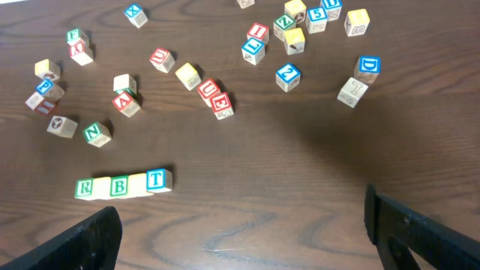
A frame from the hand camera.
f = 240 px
From the viewpoint of someone standing in front of the camera but facing away from the lens, on which side, right or left, does the yellow cube at (294,41) sit relative to the pale wooden cube at (62,126)?
a: right b: left
a
A pointer held at the pale wooden cube at (62,126) should indicate the yellow cube at (294,41). Which way in the image does it aim horizontally, left or right?
a: right b: left
a
Using screen coordinates where y increases downward, is the dy needed to move a cursor from the yellow cube at (294,41) to the pale wooden cube at (62,126) negative or positive?
a: negative b: positive
b
